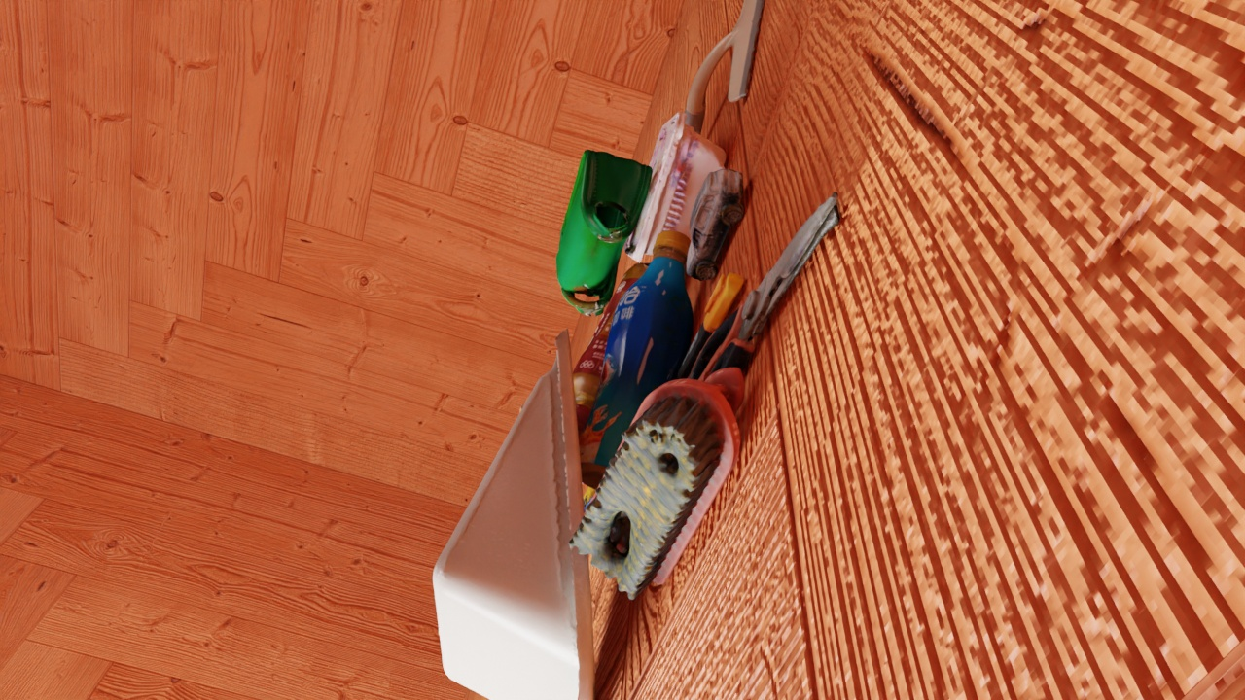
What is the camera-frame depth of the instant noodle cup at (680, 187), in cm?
85.9
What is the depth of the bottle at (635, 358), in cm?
69.6
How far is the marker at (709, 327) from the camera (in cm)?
61.7
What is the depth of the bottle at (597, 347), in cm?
79.2
